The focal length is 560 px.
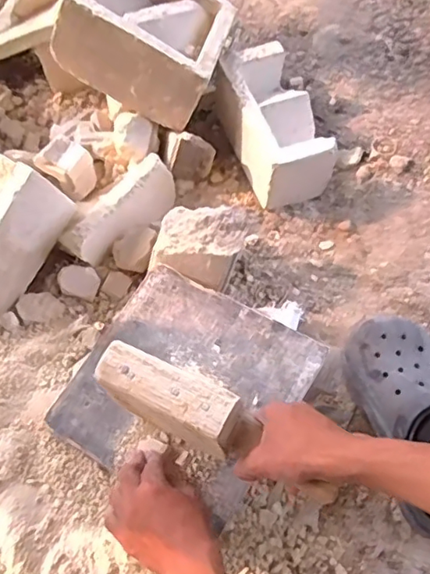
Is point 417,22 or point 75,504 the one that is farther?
point 417,22

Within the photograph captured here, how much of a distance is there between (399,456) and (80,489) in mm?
352

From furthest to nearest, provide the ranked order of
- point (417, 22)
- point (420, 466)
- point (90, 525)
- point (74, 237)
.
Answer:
point (417, 22), point (74, 237), point (90, 525), point (420, 466)

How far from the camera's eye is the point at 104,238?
0.745 m

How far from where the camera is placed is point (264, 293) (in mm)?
770

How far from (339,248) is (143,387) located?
403mm

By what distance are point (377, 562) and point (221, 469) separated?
8.34 inches

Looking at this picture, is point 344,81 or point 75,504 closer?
point 75,504

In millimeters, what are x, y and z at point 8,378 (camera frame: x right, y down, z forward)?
(-245, 111, 655)

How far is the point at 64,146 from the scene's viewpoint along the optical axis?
801 mm

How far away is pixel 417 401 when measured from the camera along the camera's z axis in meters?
0.590

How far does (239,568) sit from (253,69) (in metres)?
0.666

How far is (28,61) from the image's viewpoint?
951 mm

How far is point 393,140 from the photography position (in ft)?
2.858

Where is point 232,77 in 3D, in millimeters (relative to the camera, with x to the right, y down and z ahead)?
(24, -277, 810)

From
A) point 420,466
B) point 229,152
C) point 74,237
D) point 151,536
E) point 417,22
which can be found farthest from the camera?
point 417,22

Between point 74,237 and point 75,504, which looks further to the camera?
point 74,237

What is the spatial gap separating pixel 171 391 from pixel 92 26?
485 millimetres

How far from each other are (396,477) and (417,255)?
0.452 meters

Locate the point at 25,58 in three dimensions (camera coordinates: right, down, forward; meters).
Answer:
(-0.299, -0.351, 0.951)

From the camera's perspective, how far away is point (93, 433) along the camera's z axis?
611 millimetres

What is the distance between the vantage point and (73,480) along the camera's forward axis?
591 mm

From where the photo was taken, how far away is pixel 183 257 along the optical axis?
711mm
